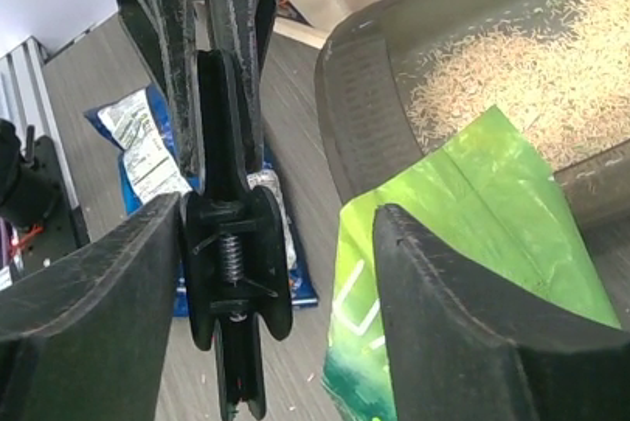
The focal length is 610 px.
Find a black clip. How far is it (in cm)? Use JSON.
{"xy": [231, 221], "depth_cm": 14.4}
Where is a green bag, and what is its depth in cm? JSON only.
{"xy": [483, 191], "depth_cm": 31.2}
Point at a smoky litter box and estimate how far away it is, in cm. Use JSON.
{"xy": [618, 27], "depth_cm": 52.2}
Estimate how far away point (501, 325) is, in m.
0.073
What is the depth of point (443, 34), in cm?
58.4
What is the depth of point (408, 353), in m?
0.101
